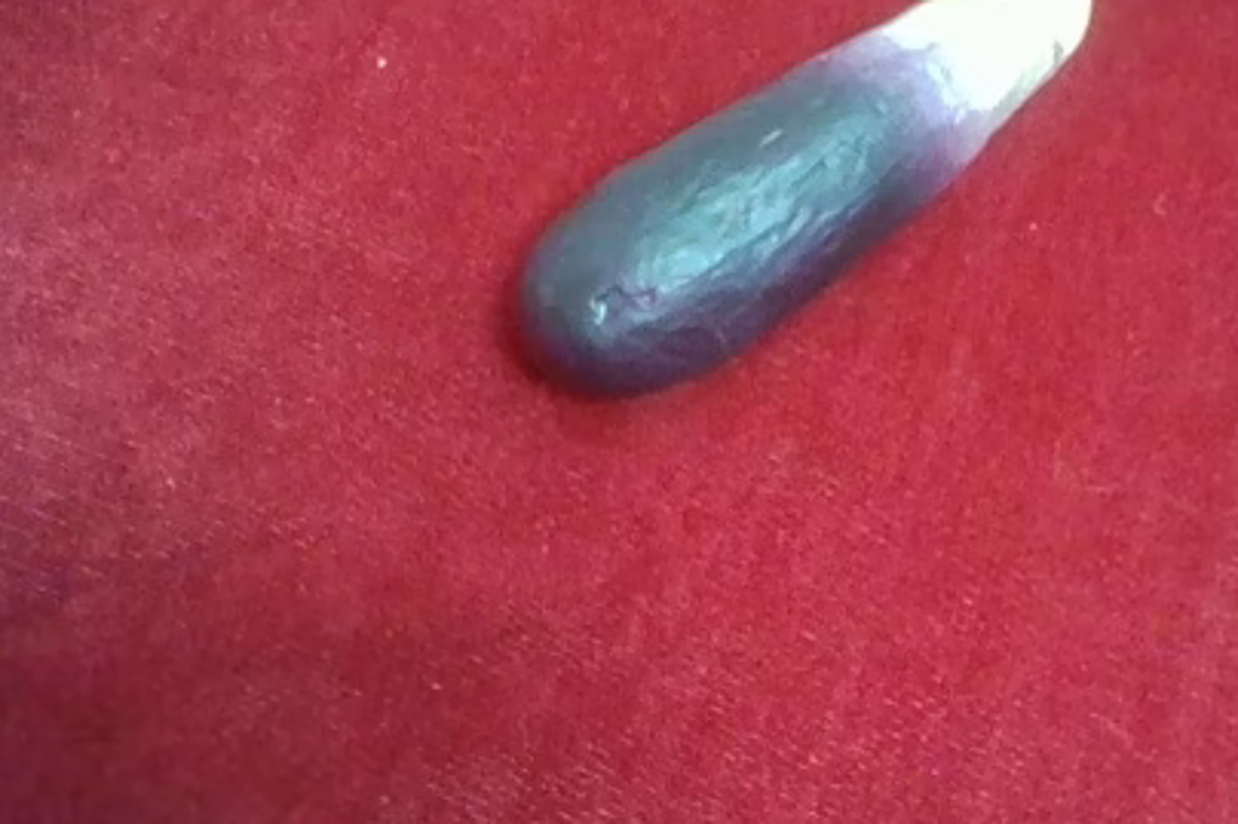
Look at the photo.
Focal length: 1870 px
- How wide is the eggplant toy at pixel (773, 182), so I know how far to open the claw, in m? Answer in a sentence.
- Edge to edge, the eggplant toy at pixel (773, 182) spans 0.039 meters.
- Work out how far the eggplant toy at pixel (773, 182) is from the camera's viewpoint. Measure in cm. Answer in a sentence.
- The eggplant toy at pixel (773, 182) is at a depth of 36.6 centimeters.
